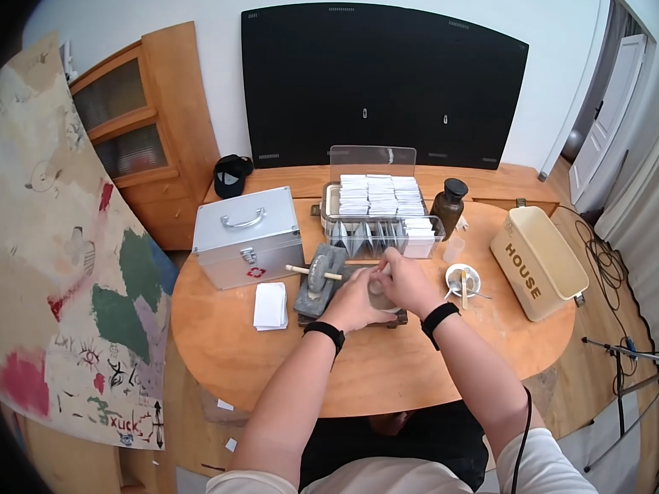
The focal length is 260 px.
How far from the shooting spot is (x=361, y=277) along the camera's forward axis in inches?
19.35

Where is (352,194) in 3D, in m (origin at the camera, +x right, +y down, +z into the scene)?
(0.059, -0.134, 0.662)

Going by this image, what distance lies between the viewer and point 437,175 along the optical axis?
51.19 inches

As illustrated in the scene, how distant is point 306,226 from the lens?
0.760 metres

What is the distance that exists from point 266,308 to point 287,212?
211 mm

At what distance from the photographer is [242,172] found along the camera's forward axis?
4.133ft

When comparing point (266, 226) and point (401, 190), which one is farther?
point (401, 190)

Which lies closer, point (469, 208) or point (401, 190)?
point (401, 190)

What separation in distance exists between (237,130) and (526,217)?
1249 mm

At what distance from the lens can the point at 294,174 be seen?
1216 mm

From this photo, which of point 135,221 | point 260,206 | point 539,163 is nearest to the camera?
point 260,206

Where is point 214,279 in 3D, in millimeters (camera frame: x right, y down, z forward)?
(-275, 76, 574)

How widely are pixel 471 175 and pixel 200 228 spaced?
1.491 m

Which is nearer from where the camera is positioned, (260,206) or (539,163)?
(260,206)

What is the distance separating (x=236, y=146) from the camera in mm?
1196

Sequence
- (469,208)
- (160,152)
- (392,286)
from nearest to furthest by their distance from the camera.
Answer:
(392,286)
(469,208)
(160,152)

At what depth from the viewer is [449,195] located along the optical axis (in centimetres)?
59.1

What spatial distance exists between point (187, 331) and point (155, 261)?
3.174ft

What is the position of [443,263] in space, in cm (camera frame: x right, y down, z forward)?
(30.3, 4.6, 64.8)

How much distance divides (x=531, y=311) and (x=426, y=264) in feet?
1.056

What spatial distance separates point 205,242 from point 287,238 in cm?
17.8

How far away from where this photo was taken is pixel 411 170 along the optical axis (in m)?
0.717

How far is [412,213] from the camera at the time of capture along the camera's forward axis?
641 millimetres
